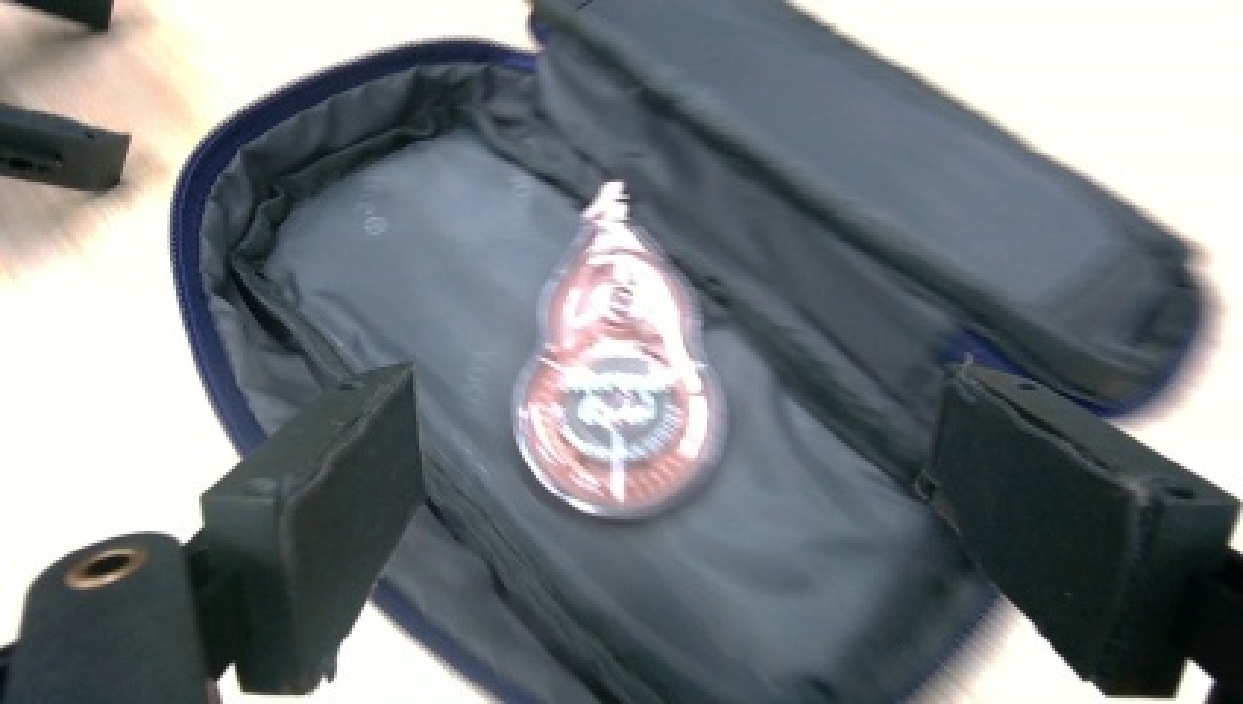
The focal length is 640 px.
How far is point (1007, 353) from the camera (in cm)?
13.8
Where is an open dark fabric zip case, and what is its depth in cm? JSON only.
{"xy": [880, 189], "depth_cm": 16.0}
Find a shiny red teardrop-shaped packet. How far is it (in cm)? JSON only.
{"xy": [617, 382], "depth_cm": 17.3}
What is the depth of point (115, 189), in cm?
22.8
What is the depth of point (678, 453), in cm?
16.5
